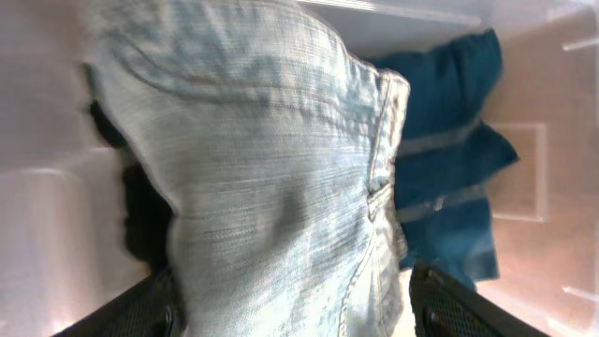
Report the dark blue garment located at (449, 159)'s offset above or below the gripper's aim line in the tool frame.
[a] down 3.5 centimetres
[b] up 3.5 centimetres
a

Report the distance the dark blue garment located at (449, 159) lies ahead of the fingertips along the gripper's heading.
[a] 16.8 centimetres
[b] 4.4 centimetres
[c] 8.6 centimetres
a

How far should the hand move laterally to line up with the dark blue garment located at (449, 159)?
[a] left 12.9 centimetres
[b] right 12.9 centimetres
b

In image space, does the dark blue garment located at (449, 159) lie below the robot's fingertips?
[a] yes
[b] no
b

